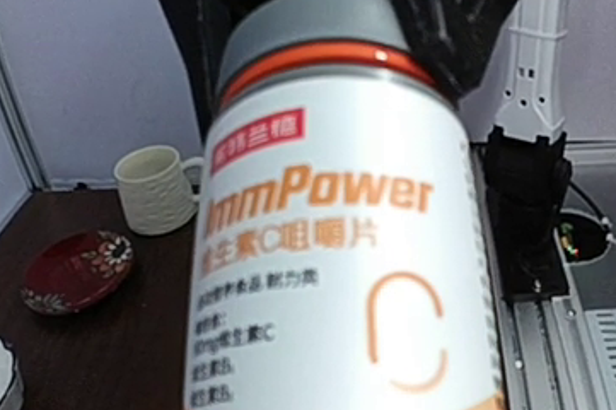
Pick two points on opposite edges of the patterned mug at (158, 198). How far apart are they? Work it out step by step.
Actual size ≈ 11.8 cm
Opposite edges: (158, 146), (158, 234)
Apparent size = 234 - 146 = 88 px
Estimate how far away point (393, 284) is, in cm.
7.6
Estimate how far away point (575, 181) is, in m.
0.72
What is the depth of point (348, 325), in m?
0.07
